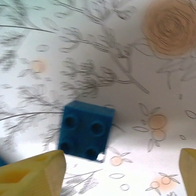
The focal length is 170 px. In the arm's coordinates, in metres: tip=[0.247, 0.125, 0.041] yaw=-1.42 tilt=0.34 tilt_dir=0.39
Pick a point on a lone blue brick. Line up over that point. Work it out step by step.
Lone blue brick: pixel (85, 130)
Where the gripper would land: (125, 138)
Error right in the picture: about -0.022 m
Error up in the picture: about 0.013 m
Picture right, in the arm's axes = (cos(yaw), sin(yaw)) = (cos(-1.42), sin(-1.42)) = (0.150, -0.989)
Picture up, in the arm's axes = (-sin(yaw), cos(yaw)) = (0.989, 0.150)
Move = error right * picture right + error up * picture up = -0.022 * (0.150, -0.989) + 0.013 * (0.989, 0.150) = (0.010, 0.024) m
Target = tip + move = (0.247, 0.125) + (0.010, 0.024) = (0.257, 0.149) m
Length of the move = sqrt(0.010^2 + 0.024^2) = 0.026 m
Already lined up (within 0.02 m)? 0.026 >= 0.02, so no
